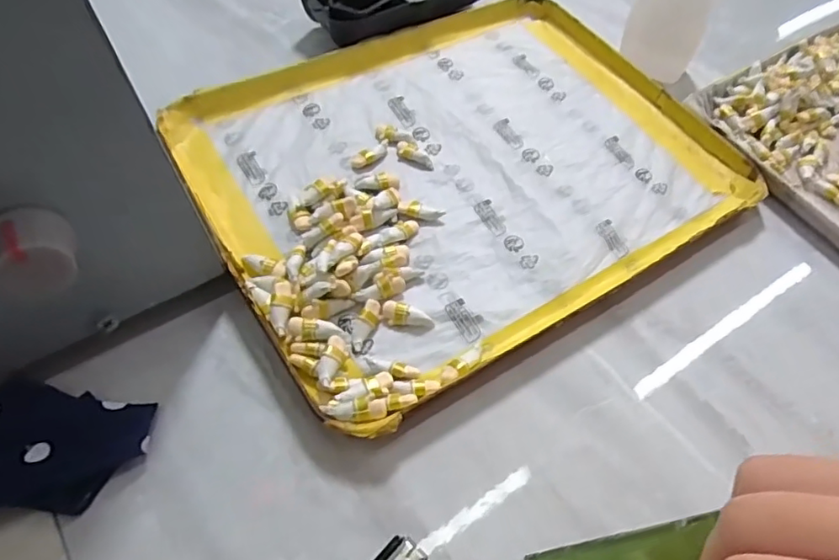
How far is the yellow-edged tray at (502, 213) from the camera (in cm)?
28.5
